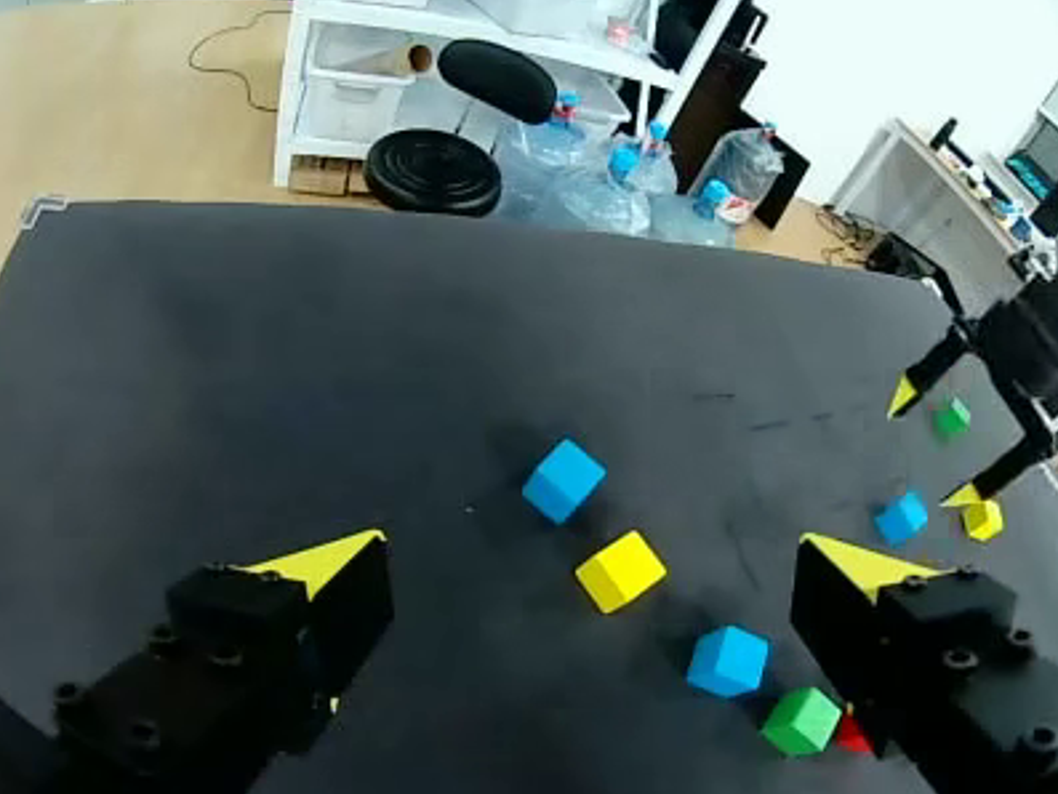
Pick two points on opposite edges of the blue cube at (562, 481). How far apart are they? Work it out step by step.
Actual size: about 4.2 cm
Endpoints: (537, 510), (588, 453)
Apparent size = sqrt((588 - 537)^2 + (510 - 453)^2) = 76 px
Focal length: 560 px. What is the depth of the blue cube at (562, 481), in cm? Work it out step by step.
Depth = focal length * actual size / apparent size = 560 * 4.2 / 76 = 30.9 cm
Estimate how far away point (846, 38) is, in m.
2.020
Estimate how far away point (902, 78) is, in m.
2.196
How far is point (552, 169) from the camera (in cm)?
135.1
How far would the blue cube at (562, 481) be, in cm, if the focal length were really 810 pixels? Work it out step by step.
Depth = focal length * actual size / apparent size = 810 * 4.2 / 76 = 44.8 cm
